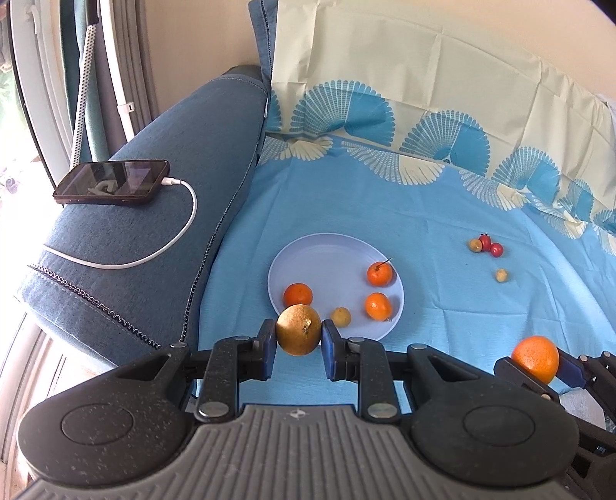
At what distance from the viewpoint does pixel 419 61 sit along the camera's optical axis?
0.529 m

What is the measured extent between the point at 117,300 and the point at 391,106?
0.685 metres

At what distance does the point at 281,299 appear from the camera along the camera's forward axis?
389 mm

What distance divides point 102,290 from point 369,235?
43.0cm

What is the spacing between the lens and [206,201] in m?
0.392

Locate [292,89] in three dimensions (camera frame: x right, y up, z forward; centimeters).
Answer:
(-1.9, 40.2, 59.8)

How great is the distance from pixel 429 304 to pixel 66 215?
52.7 centimetres

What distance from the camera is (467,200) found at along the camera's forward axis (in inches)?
24.03

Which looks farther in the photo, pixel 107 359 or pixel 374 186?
pixel 374 186

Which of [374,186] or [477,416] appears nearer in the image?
[477,416]

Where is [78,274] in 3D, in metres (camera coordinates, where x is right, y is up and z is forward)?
(-0.215, -0.017, 0.216)

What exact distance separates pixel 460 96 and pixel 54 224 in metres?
0.852

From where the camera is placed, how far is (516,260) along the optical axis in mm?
500

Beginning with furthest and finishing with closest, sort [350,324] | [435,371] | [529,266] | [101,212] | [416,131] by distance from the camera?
[416,131] > [529,266] > [350,324] > [101,212] > [435,371]

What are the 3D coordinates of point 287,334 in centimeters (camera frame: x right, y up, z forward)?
(-0.6, -3.6, 13.1)

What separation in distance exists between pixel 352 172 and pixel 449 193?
248mm

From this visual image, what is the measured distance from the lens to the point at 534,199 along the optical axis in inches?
24.96

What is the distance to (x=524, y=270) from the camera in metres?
0.484

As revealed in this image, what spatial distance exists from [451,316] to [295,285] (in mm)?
257

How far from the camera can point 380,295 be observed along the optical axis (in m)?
0.389

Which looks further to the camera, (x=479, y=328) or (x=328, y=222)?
(x=328, y=222)

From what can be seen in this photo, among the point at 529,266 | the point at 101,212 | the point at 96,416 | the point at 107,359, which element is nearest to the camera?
the point at 96,416

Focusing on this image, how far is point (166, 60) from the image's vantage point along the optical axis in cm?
73.6
